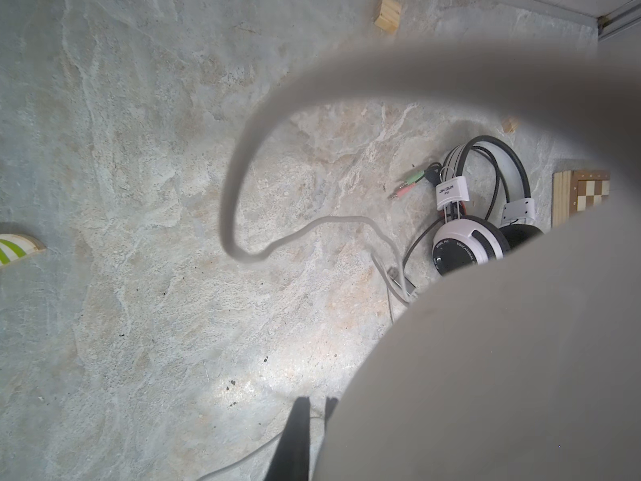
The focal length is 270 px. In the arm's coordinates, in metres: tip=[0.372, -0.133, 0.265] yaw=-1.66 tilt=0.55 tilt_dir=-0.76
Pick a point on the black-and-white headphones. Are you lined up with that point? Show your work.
Black-and-white headphones: pixel (468, 241)
Where the gripper would land: (237, 292)
Gap right in the image ≈ 0.284 m
Gap up in the image ≈ 0.059 m
Image right, in the arm's axes = (cos(yaw), sin(yaw)) = (cos(-1.66), sin(-1.66)) = (-0.089, -0.996)
Image up, in the arm's axes = (-sin(yaw), cos(yaw)) = (0.996, -0.089)
Move = gap right * image right + gap up * image up = 0.284 * (-0.089, -0.996) + 0.059 * (0.996, -0.089) = (0.033, -0.288) m
Goal = tip + move = (0.372, -0.133) + (0.033, -0.288) = (0.405, -0.421) m
Length of the move = sqrt(0.033^2 + (-0.288)^2) = 0.290 m
Lined up (within 0.02 m)? 0.290 >= 0.02, so no
